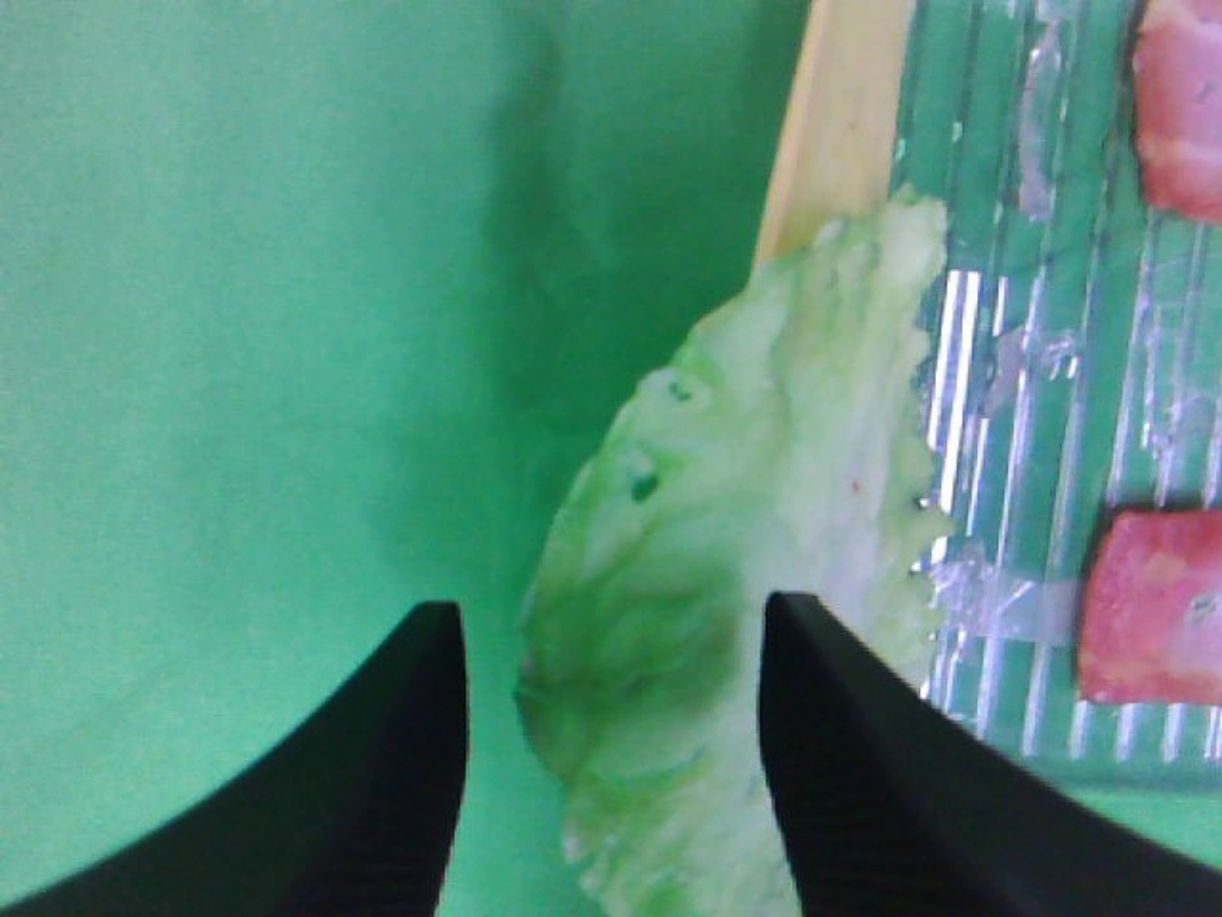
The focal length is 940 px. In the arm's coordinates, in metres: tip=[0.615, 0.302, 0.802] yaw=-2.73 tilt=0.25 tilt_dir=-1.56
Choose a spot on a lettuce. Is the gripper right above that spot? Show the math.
Lettuce: pixel (764, 497)
Spot straight below the gripper: (606, 664)
Gap right in the image ≈ 0.021 m
Gap up in the image ≈ 0.020 m
Image right, in the arm's axes = (cos(yaw), sin(yaw)) = (cos(-2.73), sin(-2.73)) = (-0.916, -0.400)
Image up, in the arm's axes = (-sin(yaw), cos(yaw)) = (0.400, -0.916)
Move = gap right × image right + gap up × image up = 0.021 × (-0.916, -0.400) + 0.020 × (0.400, -0.916) = (-0.011, -0.027) m
Target = tip + move = (0.615, 0.302) + (-0.011, -0.027) = (0.604, 0.275) m
Length of the move = √((-0.011)² + (-0.027)²) = 0.029 m
Lined up (within 0.02 m)? 0.029 ≥ 0.02, so no
